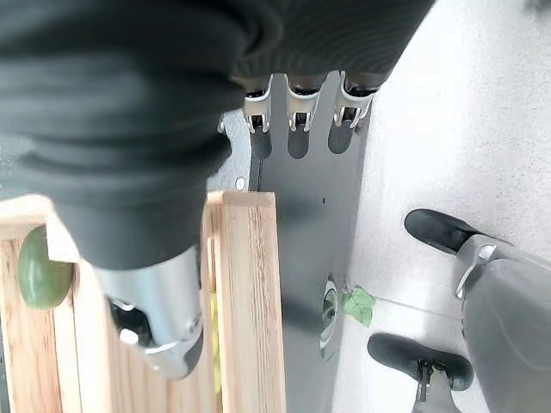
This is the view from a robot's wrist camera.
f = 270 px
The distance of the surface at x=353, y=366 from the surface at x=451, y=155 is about 49.9 centimetres.
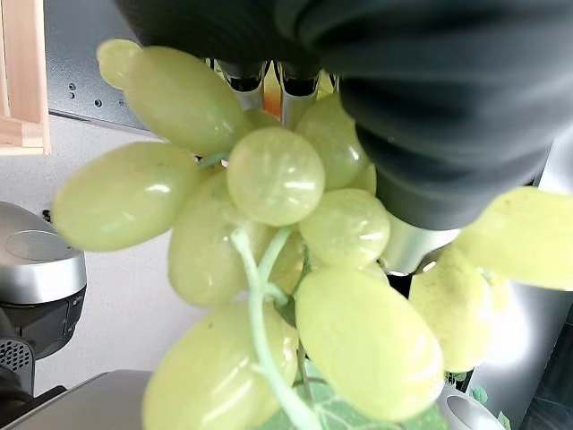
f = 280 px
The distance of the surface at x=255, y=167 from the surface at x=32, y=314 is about 34.3 centimetres.
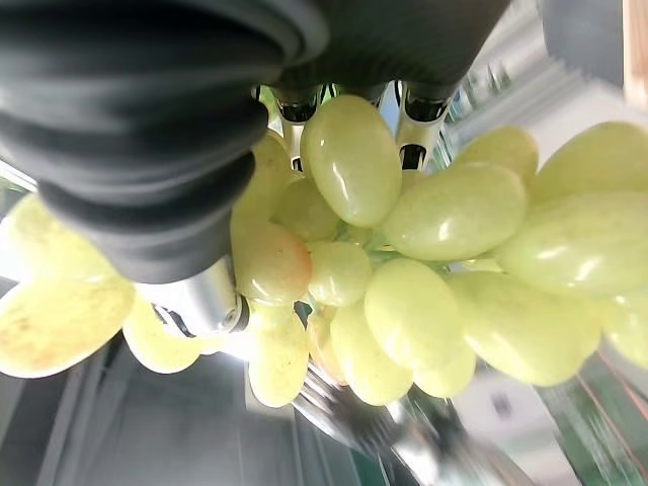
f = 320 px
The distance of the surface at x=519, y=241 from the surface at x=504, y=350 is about 2.9 centimetres.
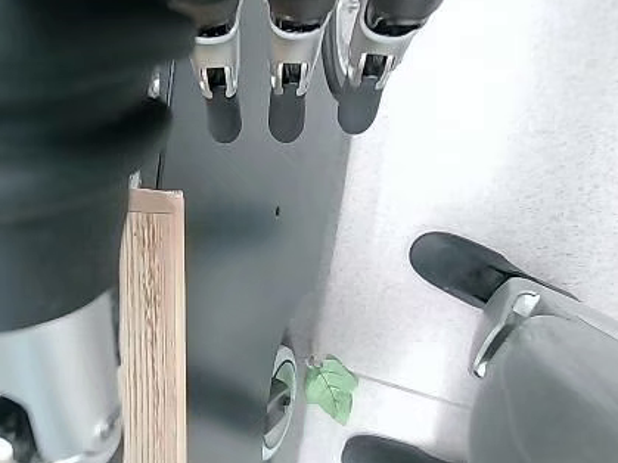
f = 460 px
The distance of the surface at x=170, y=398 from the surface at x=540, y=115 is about 57.2 centimetres.
